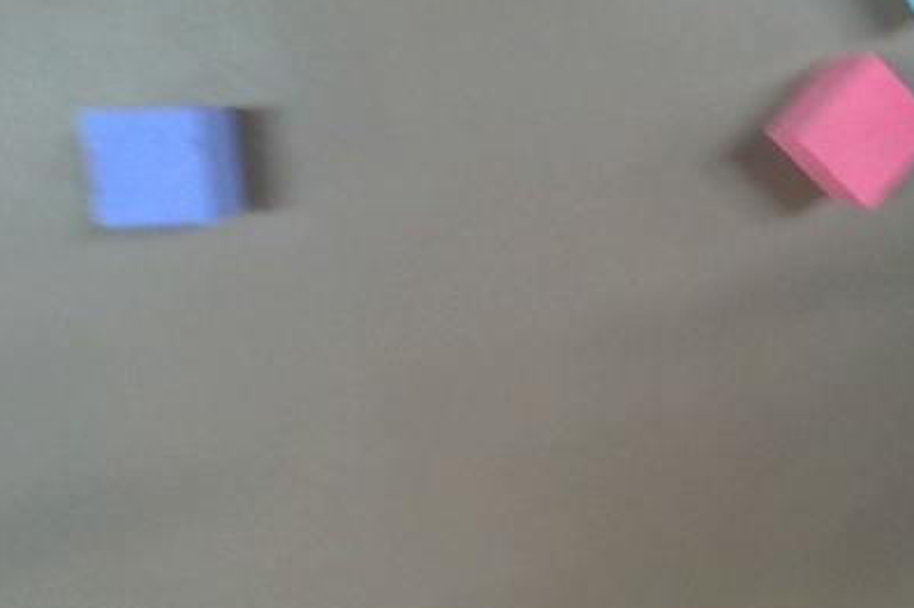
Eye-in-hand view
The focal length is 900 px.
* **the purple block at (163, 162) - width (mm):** 78
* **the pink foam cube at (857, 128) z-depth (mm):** 488
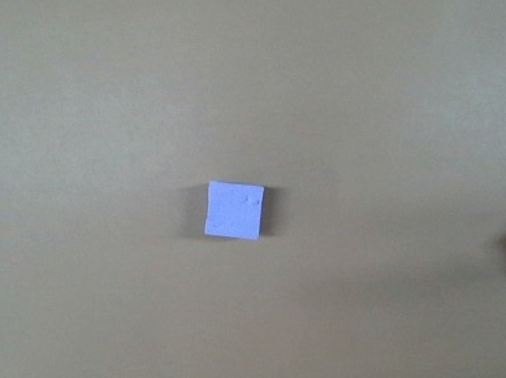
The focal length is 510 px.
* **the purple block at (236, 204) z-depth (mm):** 559
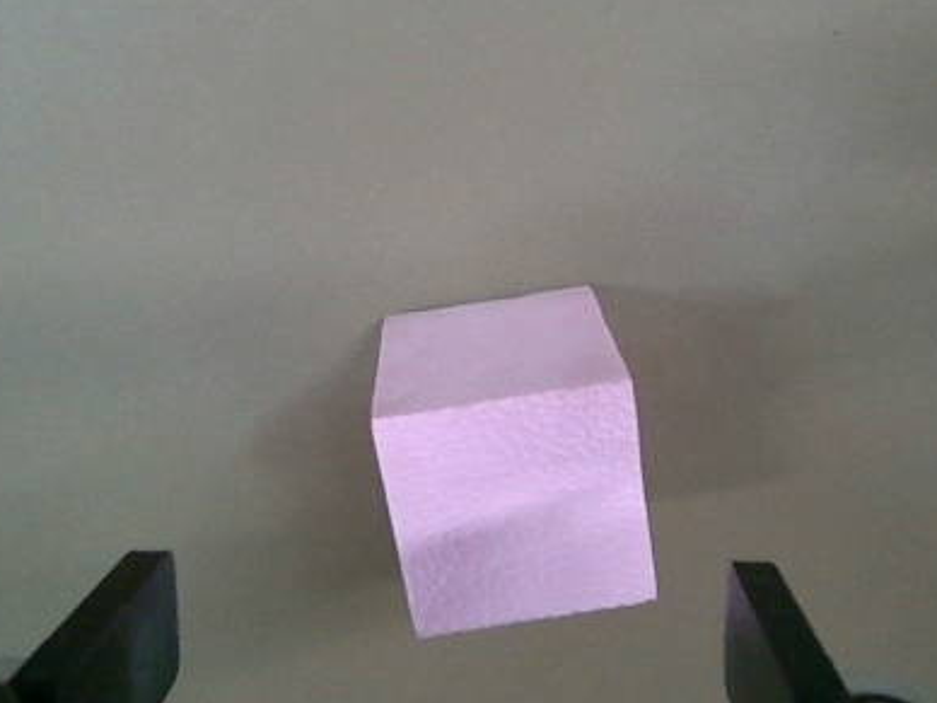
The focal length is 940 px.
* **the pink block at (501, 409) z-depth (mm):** 204
